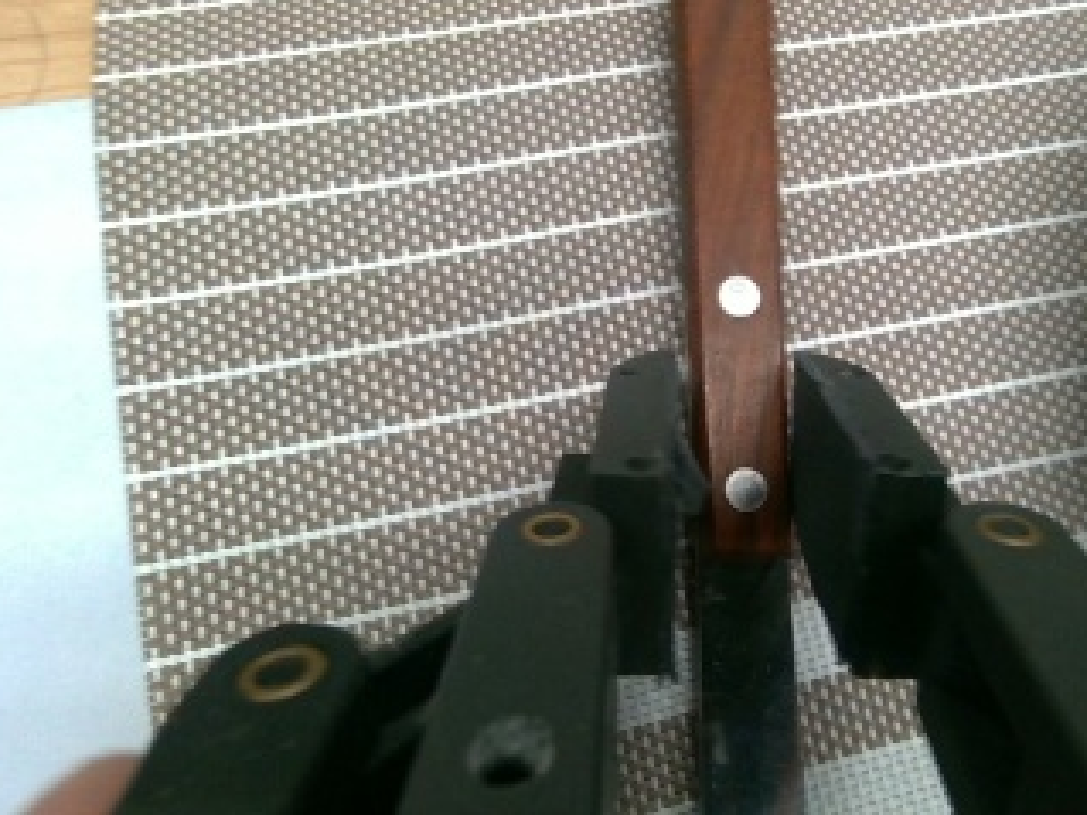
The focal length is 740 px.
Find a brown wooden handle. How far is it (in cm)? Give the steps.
Position in the image: (724, 393)
Opposite edges: (686, 279), (778, 275)
Span in pixels = sqrt((778 - 686)^2 + (279 - 275)^2) = 92 px
Actual span: about 1.2 cm
Distance = focal length * actual span / span in pixels = 740 * 1.2 / 92 = 9.7 cm
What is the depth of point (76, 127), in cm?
11.5
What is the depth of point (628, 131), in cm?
12.1
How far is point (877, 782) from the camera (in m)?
0.105
